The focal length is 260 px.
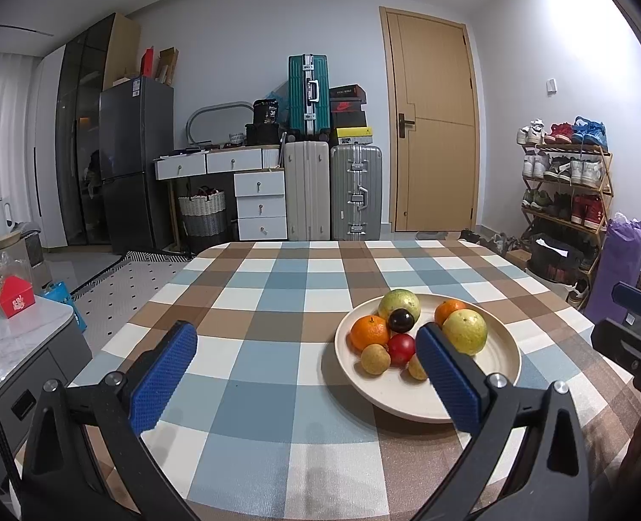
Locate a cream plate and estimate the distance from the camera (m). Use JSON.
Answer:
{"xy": [500, 366], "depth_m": 0.209}

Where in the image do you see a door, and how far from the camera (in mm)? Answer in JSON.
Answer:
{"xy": [432, 125], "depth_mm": 2034}

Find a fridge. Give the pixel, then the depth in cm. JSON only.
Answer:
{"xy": [136, 159], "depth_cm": 150.7}

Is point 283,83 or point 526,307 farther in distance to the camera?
point 283,83

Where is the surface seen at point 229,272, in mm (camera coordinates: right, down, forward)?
(-165, 23, 459)

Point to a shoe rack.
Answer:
(569,180)

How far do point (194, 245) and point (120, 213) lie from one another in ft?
2.406

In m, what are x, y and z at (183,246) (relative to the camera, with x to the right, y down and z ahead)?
(-1.087, -0.105, 1.897)

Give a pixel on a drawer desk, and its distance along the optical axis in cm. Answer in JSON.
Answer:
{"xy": [245, 180], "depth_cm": 167.4}

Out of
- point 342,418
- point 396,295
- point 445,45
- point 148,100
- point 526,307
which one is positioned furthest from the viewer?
point 445,45

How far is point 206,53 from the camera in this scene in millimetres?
1660

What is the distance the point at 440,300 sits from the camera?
317 mm

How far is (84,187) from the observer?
1.621m

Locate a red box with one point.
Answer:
(15, 297)

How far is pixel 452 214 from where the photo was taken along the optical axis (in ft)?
7.755

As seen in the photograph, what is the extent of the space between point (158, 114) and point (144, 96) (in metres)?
0.246

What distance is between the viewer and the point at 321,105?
1.564 meters

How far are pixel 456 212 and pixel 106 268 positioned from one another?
3.163 metres

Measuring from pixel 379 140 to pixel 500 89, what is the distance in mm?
1375

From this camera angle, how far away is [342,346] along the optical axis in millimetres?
255

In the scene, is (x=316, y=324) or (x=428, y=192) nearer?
(x=316, y=324)

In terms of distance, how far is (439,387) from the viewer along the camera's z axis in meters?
0.084

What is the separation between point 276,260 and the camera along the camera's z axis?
0.520 m
